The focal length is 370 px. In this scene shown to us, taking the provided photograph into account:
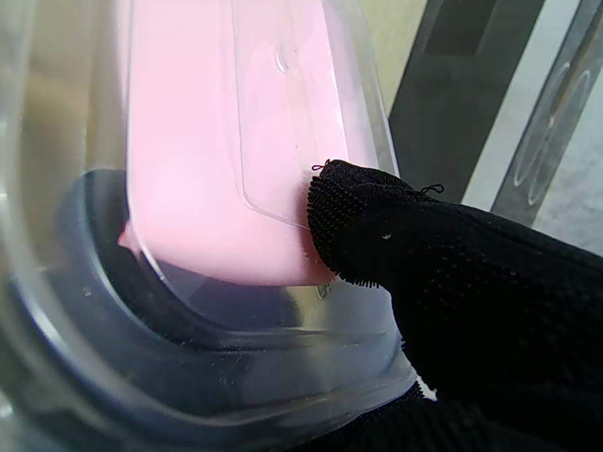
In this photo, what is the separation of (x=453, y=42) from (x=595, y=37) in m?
0.113

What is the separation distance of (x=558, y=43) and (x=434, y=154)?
13.3 cm

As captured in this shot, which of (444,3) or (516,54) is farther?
(444,3)

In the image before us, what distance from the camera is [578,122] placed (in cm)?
29.4

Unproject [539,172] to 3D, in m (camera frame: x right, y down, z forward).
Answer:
(0.198, -0.044, 0.305)

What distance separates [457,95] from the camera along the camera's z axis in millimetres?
349

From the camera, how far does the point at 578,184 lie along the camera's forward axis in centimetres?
28.9

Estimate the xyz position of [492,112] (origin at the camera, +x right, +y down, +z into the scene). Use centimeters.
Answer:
(17.2, -10.2, 33.1)

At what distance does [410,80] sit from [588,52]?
0.147m

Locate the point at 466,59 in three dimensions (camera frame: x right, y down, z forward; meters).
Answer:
(0.156, -0.158, 0.350)

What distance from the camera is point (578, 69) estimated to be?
29.8 cm

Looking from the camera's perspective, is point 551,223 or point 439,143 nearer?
point 551,223

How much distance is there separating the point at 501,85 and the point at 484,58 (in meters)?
0.032

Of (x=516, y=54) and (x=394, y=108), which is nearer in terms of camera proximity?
(x=516, y=54)

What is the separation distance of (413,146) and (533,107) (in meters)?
0.106

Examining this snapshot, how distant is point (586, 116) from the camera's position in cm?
29.1

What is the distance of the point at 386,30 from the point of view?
12.99 inches

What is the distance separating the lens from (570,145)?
0.968 feet

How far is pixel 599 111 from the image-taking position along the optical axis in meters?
0.287

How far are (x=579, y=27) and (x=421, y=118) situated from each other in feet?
0.465

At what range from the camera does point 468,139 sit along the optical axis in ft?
1.112
